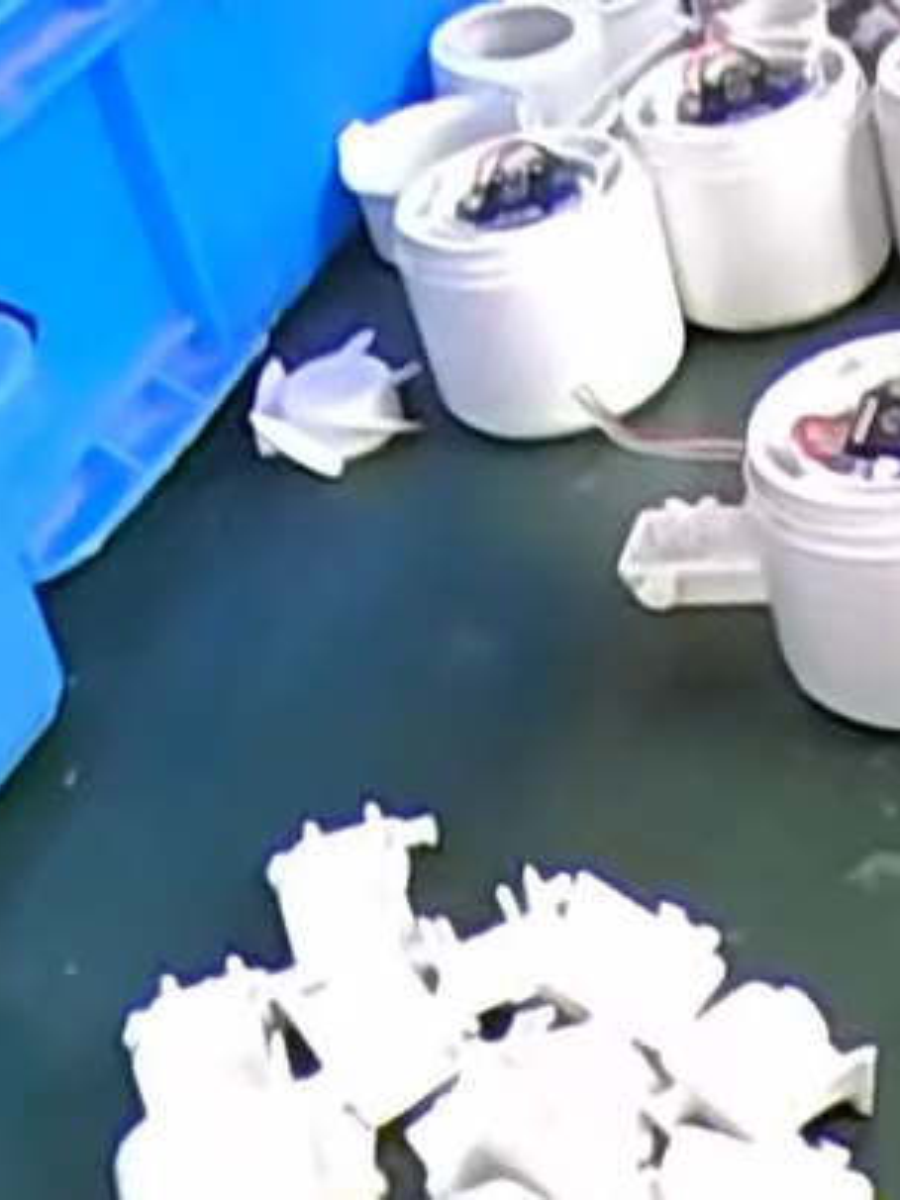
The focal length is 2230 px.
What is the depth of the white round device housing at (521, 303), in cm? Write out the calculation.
Edge pixels: (538, 127), (538, 440)
Actual size ~ 7.1 cm
Size in the image = 440 - 127 = 313 px
Depth = focal length * actual size / size in the image = 2230 * 7.1 / 313 = 50.6 cm
